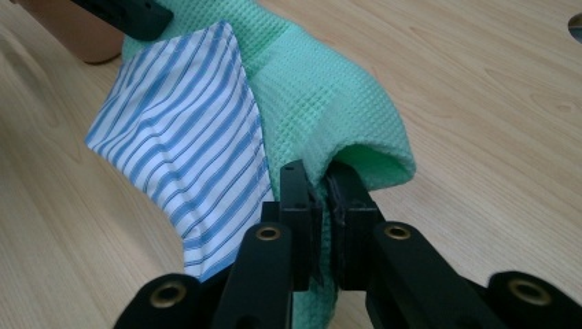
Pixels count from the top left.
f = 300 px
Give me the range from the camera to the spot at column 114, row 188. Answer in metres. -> 0.226
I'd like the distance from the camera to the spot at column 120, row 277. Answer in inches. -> 7.7
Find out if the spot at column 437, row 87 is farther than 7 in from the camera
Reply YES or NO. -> YES
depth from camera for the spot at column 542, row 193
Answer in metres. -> 0.201
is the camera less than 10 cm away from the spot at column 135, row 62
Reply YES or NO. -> NO
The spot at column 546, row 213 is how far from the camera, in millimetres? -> 195
